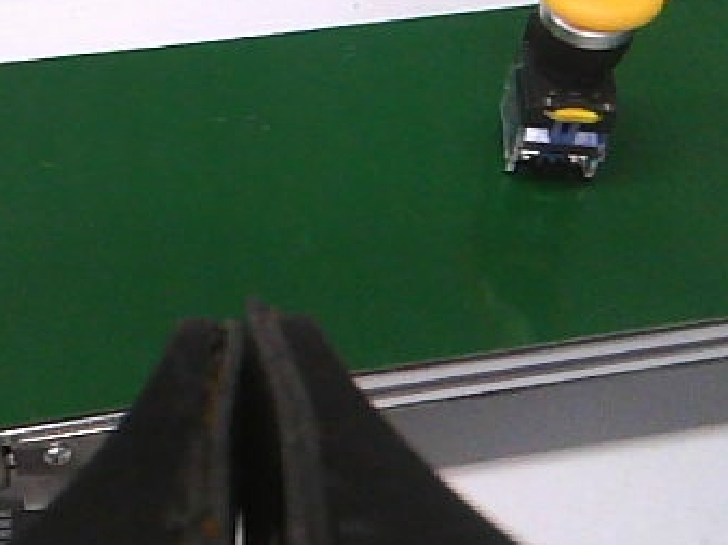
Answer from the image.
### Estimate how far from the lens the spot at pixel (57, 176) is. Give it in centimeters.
35.0

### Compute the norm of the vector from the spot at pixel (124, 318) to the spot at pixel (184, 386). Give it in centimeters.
23.0

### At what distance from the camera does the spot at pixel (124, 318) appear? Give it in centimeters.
32.0

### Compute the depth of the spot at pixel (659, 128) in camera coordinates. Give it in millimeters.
388

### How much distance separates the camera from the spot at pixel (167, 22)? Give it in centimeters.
49.8

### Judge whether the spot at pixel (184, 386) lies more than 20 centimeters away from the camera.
No.

